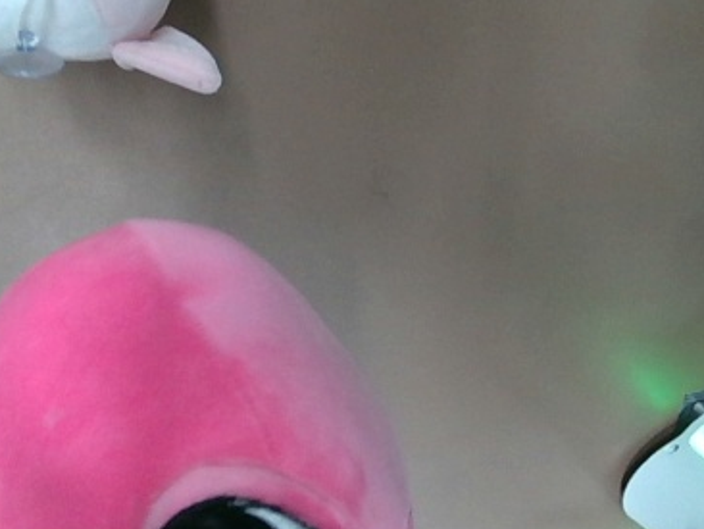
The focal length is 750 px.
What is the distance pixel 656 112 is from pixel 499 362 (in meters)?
0.228

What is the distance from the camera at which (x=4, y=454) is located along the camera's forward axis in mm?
178

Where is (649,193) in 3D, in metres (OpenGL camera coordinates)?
(0.225, 0.053, -0.590)

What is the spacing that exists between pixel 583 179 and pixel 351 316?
0.651ft

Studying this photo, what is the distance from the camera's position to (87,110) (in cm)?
43.4

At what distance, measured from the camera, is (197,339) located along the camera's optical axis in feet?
0.610

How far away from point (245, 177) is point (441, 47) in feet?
0.488

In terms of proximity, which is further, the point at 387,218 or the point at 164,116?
the point at 387,218

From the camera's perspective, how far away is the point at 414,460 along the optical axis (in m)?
0.673

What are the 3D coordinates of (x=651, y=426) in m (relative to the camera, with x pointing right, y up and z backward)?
(0.291, -0.159, -0.745)

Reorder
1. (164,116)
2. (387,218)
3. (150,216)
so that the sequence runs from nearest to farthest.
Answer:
(164,116)
(150,216)
(387,218)

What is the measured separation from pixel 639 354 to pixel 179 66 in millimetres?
536

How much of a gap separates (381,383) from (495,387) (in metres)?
0.108

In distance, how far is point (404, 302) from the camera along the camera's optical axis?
579 millimetres

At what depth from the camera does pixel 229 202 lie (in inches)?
19.35

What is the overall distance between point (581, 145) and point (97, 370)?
1.473 ft

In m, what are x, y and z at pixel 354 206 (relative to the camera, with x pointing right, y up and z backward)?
(0.001, 0.039, -0.522)

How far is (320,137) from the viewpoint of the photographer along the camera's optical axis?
488mm

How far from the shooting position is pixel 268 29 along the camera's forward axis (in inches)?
17.45

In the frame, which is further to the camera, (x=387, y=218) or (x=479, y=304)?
(x=479, y=304)

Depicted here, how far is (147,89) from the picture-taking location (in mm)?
438

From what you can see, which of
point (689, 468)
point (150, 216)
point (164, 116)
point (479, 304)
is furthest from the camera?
point (689, 468)
